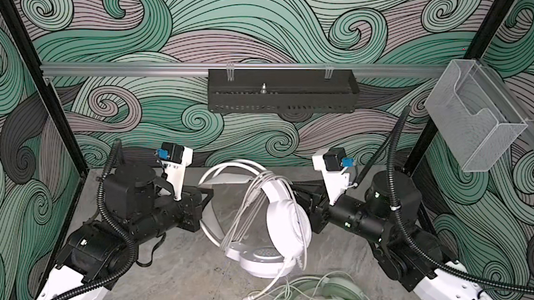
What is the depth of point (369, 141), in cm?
121.2
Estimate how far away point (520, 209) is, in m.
0.817
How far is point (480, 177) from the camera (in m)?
0.947
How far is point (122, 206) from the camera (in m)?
0.462
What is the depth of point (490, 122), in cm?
75.1
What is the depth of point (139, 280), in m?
0.964
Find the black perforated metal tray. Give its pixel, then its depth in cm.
(287, 93), 97.7 cm
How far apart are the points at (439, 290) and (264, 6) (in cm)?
75.9
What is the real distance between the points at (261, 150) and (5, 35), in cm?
81.3
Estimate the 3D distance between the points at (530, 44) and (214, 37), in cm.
75.0
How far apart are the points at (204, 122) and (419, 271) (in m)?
0.841
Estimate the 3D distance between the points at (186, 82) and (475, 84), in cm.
79.6
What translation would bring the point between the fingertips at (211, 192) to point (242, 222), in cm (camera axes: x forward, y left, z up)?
-7.8, -5.9, -5.2
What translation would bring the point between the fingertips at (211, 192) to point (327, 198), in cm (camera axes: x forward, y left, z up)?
-8.2, -20.2, -1.1
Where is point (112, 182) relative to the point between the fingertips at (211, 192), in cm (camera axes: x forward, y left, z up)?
-20.5, 11.9, 1.0
